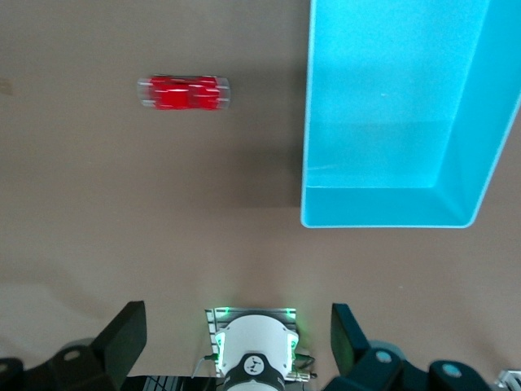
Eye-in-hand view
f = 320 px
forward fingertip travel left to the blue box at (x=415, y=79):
11.6 inches
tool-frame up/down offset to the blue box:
7.5 inches up
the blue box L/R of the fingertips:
right
